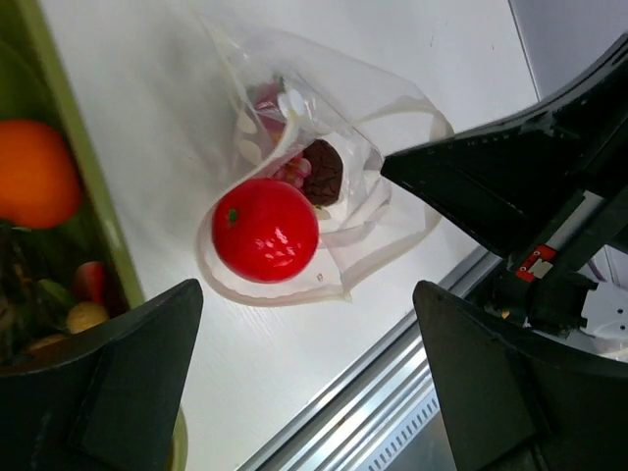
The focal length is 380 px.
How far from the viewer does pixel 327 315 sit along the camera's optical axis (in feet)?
1.538

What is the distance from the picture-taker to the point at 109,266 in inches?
11.58

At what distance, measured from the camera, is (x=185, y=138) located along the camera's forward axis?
37.4cm

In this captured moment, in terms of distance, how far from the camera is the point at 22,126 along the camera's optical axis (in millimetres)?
250

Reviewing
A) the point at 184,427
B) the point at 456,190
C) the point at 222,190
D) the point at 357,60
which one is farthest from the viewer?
the point at 357,60

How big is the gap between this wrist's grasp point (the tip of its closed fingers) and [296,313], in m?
0.308

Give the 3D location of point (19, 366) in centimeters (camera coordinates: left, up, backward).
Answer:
(5.3, -2.3, -6.8)

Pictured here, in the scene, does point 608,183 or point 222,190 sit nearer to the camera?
point 608,183

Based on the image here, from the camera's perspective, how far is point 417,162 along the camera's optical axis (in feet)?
0.664

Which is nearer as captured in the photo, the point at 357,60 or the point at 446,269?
the point at 357,60

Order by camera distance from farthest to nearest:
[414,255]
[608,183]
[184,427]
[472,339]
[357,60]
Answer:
[414,255] > [357,60] > [184,427] > [608,183] > [472,339]

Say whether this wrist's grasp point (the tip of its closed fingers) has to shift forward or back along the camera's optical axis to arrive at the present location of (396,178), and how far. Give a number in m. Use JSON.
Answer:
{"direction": "forward", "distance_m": 0.064}

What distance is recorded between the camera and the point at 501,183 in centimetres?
18.4

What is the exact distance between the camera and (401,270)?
51.7 cm

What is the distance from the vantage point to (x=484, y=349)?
0.296 feet

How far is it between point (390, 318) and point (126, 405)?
457 millimetres

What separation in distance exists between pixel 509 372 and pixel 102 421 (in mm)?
84

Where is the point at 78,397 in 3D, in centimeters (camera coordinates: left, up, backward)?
(4.3, -2.9, -6.9)

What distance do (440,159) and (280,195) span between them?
0.114m

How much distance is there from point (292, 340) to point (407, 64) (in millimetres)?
377

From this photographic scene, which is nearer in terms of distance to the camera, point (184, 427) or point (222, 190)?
point (184, 427)

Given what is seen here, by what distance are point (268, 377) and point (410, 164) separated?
1.067 feet

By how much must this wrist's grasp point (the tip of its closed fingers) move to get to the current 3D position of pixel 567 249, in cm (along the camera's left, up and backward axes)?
(-11.0, 1.5, -1.3)

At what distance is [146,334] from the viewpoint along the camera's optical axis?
97 mm

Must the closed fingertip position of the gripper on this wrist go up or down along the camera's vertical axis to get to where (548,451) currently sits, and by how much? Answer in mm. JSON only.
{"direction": "down", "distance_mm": 19}

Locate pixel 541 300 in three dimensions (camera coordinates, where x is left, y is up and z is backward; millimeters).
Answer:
(-306, -84, -513)

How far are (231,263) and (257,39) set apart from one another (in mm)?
261
